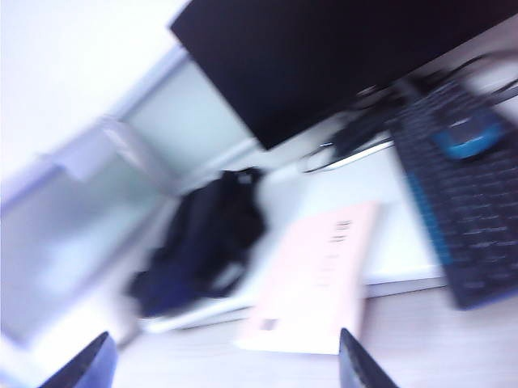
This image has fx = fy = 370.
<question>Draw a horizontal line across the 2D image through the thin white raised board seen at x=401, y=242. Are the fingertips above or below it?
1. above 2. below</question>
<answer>2. below</answer>
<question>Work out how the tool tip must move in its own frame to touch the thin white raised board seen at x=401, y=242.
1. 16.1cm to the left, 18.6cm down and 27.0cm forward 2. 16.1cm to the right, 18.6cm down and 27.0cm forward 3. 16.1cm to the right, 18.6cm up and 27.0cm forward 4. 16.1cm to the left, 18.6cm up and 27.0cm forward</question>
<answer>2. 16.1cm to the right, 18.6cm down and 27.0cm forward</answer>
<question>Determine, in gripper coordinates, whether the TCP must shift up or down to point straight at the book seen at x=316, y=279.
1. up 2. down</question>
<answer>2. down</answer>
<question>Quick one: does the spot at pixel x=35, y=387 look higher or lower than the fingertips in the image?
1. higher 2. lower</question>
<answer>2. lower</answer>
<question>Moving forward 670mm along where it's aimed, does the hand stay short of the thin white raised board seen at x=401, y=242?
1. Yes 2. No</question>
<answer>2. No</answer>
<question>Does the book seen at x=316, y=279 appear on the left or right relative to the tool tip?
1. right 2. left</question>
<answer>1. right</answer>
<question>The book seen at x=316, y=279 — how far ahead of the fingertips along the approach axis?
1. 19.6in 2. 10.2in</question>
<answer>2. 10.2in</answer>
